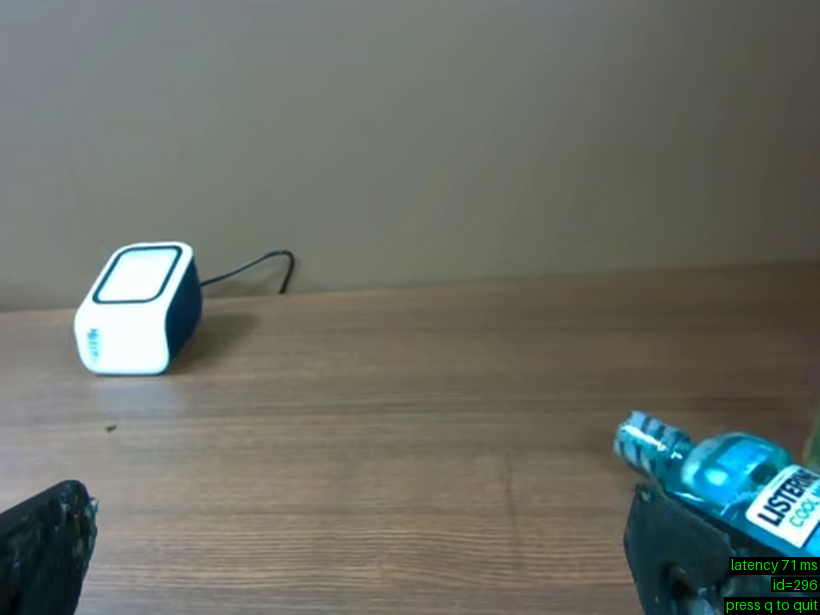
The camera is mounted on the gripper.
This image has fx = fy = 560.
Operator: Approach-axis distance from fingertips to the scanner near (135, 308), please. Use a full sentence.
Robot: Along where the gripper points, the separation between its tips and the scanner near (135, 308) is 372 millimeters.
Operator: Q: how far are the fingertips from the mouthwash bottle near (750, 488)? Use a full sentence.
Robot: The mouthwash bottle near (750, 488) is located 269 millimeters from the end effector's fingertips.
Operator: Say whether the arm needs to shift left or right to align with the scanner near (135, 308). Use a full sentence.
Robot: The scanner near (135, 308) lies to the gripper's left.
